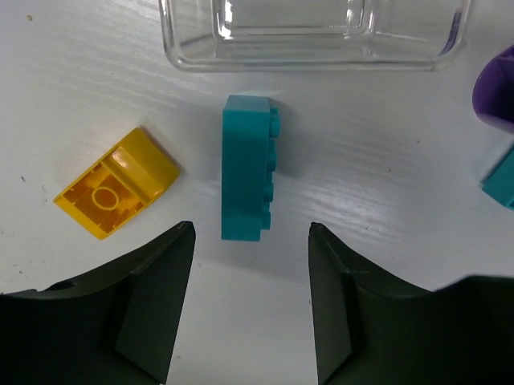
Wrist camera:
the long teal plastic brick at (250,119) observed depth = 126 mm.
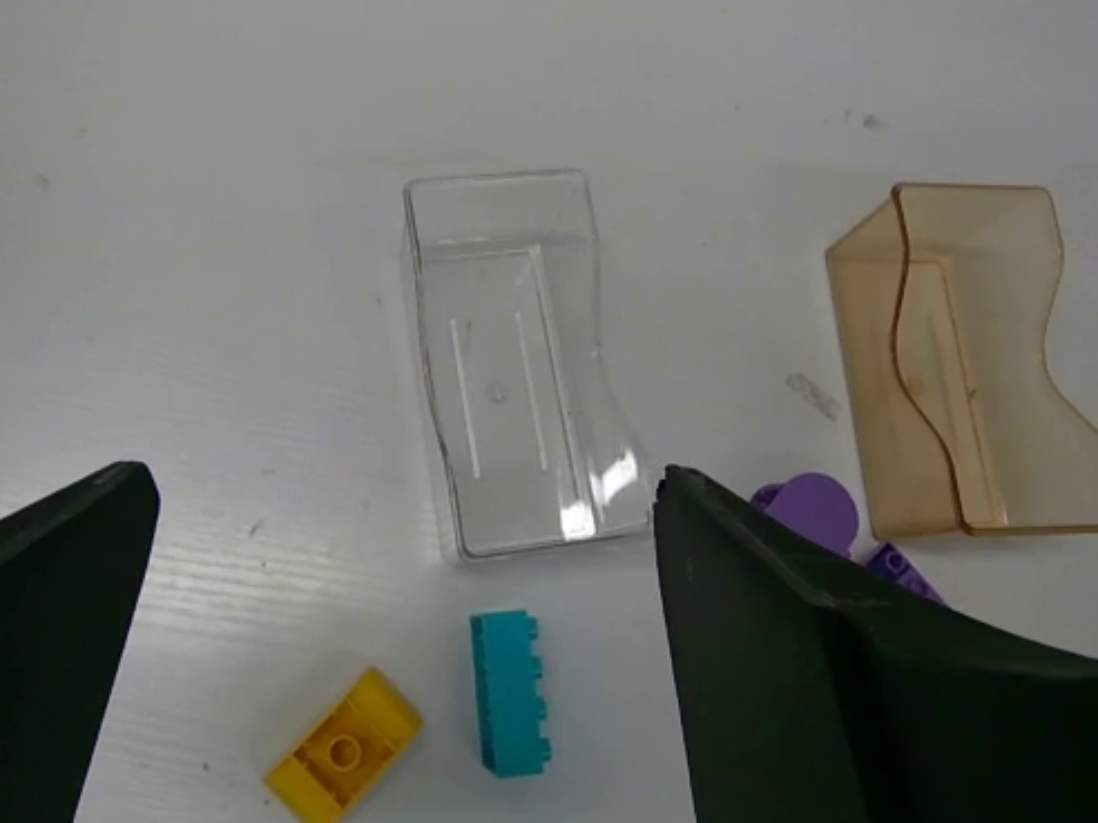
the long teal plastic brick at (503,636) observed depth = 354 mm.
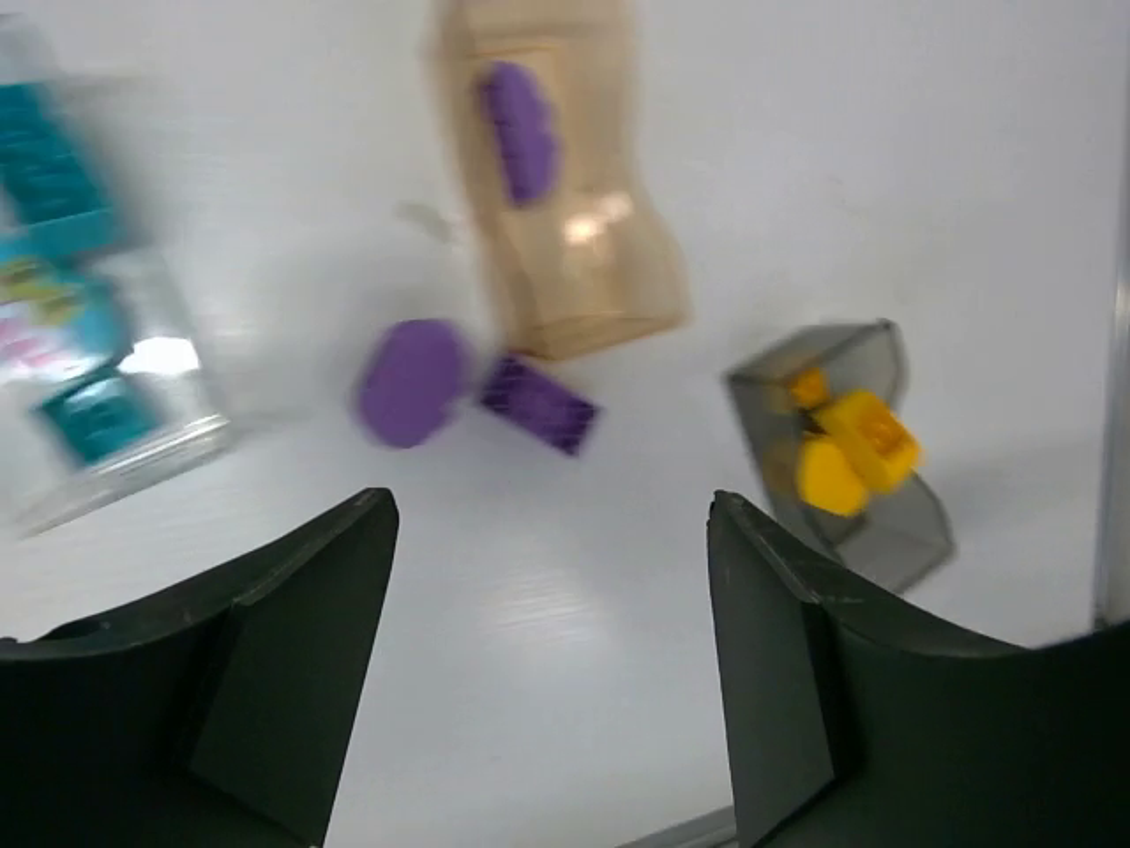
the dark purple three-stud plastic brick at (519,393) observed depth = 354 mm.
